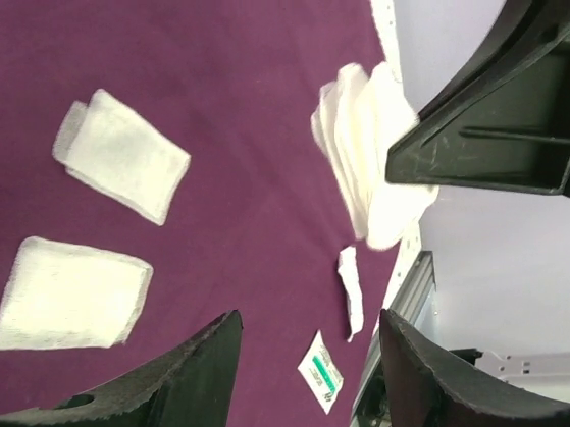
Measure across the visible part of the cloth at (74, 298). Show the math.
Physical size ≈ 5.1 cm
Edges: (65, 347), (84, 246)
Apparent size = √((84 - 65)² + (347 - 246)²) = 103 px
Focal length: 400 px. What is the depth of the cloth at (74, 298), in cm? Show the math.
Depth = focal length · physical size / apparent size = 400 · 5.1 / 103 = 19.8 cm
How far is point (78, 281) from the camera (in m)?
0.200
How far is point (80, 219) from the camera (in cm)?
20.0
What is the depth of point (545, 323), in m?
0.774
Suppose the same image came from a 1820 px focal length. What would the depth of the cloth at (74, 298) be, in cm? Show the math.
Depth = focal length · physical size / apparent size = 1820 · 5.1 / 103 = 90.1 cm
